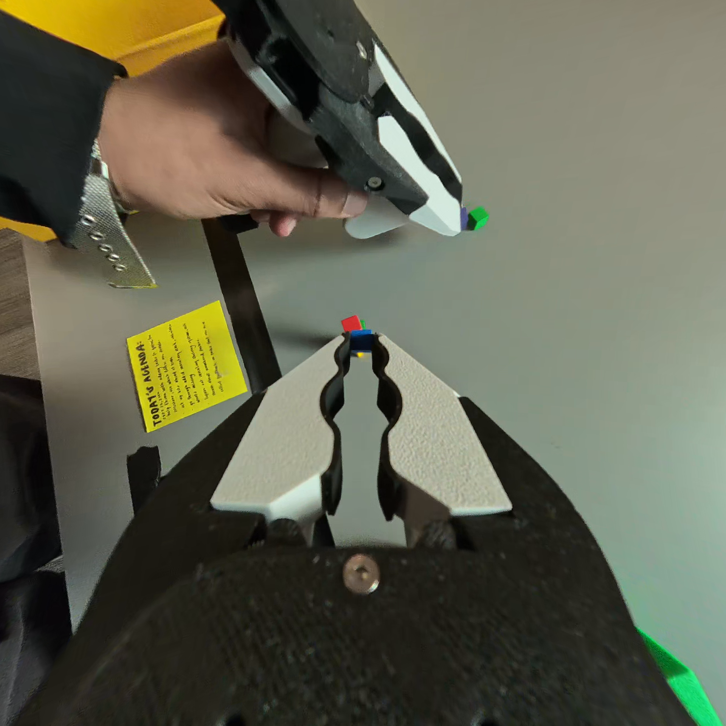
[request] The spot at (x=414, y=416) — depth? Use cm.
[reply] 8.7 centimeters
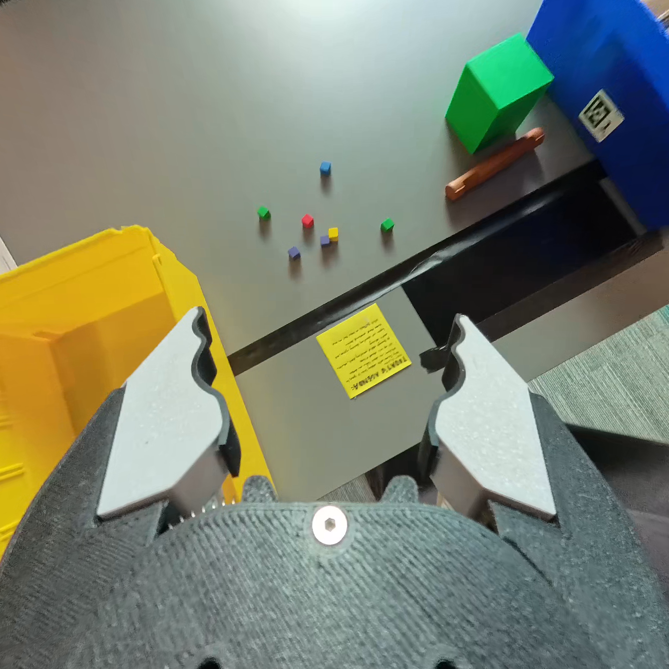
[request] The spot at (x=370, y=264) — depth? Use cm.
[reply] 32.2 centimeters
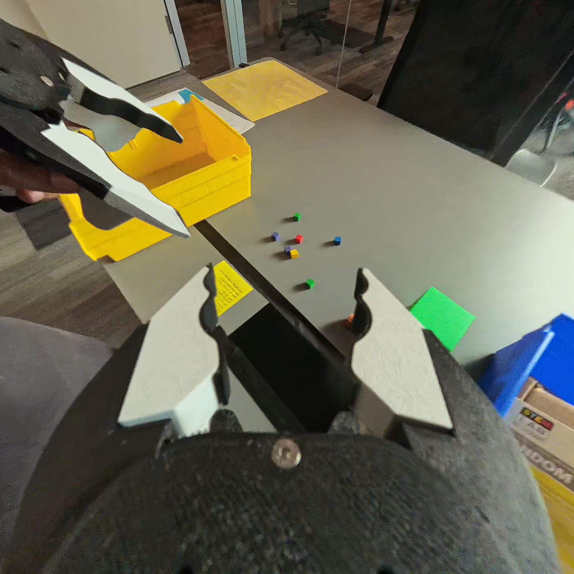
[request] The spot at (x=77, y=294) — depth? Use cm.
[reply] 118.5 centimeters
